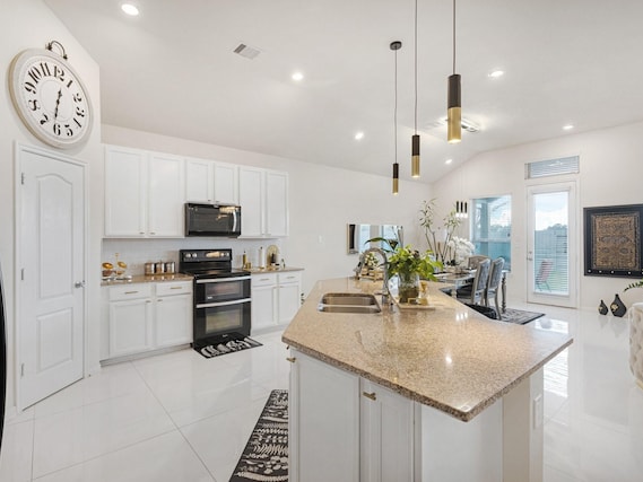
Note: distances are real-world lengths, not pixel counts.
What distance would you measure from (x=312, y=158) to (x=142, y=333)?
3.91 meters

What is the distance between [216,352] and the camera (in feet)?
12.3

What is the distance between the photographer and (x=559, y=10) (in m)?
2.97

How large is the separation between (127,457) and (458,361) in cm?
205

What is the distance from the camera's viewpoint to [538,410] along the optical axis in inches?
58.5

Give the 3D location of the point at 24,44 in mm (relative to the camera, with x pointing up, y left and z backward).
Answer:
(1527, 2311, -2457)

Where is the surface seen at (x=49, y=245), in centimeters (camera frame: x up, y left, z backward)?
(-4, 230, -268)

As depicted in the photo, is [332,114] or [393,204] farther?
[393,204]

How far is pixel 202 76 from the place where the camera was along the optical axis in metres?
3.62

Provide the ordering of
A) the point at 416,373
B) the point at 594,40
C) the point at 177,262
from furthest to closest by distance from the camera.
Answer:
the point at 177,262 > the point at 594,40 > the point at 416,373

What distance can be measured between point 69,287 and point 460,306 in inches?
129

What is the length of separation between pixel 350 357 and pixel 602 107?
19.9 ft

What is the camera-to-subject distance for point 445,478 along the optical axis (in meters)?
1.16

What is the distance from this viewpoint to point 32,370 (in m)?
2.53

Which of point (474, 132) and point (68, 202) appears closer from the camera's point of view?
point (68, 202)

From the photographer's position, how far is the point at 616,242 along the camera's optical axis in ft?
19.0

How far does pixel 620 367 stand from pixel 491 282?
1.59 metres

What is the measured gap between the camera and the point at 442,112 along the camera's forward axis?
500 centimetres

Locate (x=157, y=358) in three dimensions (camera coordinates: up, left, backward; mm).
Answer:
(-1315, 1840, -3608)

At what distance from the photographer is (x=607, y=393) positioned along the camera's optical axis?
2962 millimetres

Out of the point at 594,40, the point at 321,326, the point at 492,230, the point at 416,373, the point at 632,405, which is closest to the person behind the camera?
the point at 416,373

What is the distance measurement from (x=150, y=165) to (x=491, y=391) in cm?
404
